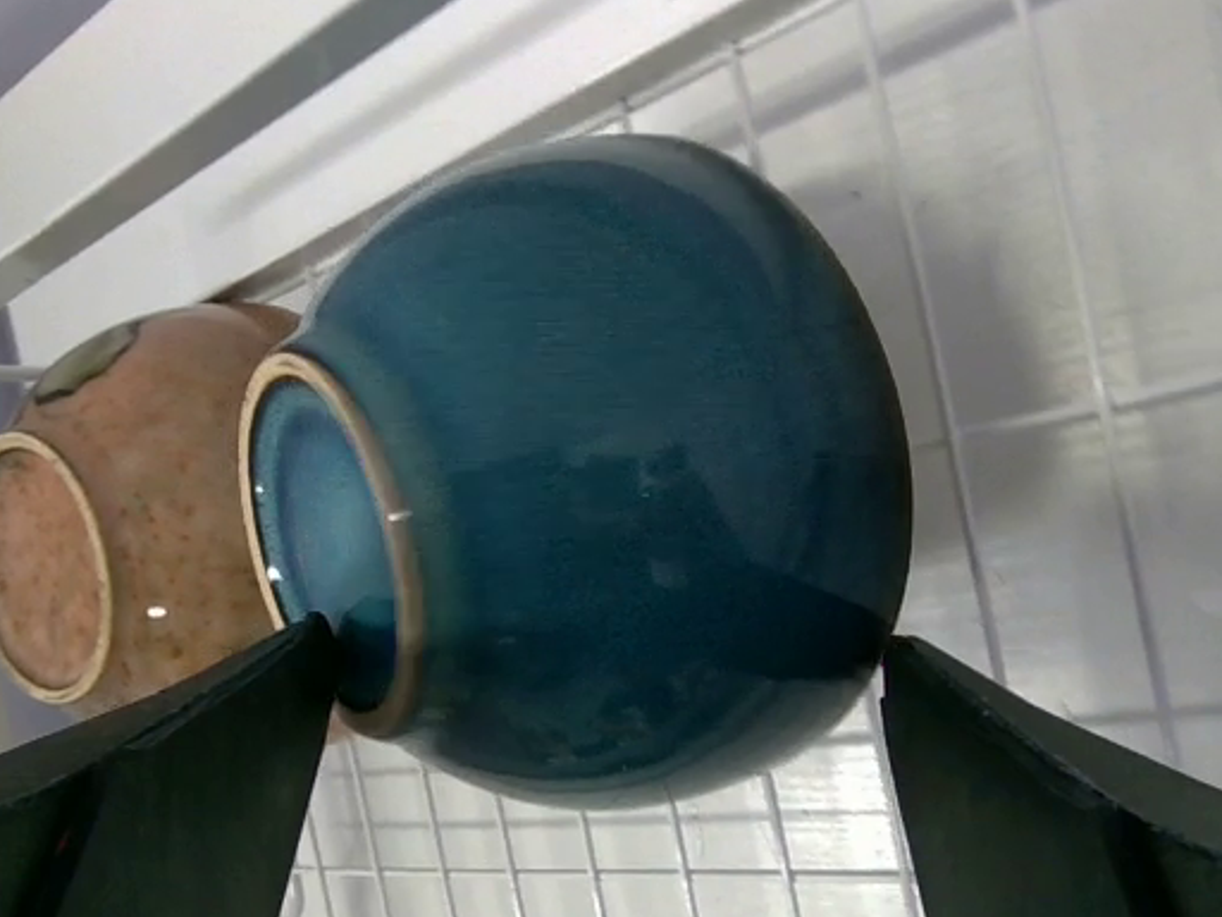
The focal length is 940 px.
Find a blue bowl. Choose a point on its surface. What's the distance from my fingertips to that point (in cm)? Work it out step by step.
Where the fingertips would meet: at (610, 652), depth ~ 14.9 cm
Blue bowl: at (574, 440), depth ~ 12.0 cm
Ahead = object depth - fingertip depth = 12.0 - 14.9 = -2.9 cm
Right of the fingertips ~ -0.4 cm
Down from the fingertips ~ -3.1 cm
Total distance = sqrt(ahead**2 + right**2 + down**2) = sqrt((-2.9)**2 + (-0.4)**2 + (-3.1)**2) = 4.3 cm
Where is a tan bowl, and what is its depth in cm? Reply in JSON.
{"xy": [108, 564], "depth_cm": 20.4}
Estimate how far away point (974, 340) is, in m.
0.211
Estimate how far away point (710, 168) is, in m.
0.139
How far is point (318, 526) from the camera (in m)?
0.138
